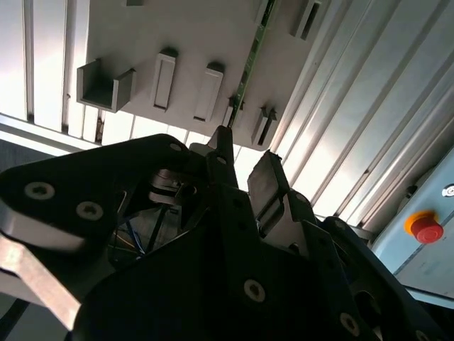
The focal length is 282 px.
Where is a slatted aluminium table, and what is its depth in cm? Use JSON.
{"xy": [333, 114], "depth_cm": 30.4}
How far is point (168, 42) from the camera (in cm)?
26.7
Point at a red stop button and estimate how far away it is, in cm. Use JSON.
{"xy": [425, 227], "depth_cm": 30.4}
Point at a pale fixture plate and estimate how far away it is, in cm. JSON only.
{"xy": [192, 36], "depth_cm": 26.3}
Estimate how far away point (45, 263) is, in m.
0.064
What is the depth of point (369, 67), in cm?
27.6
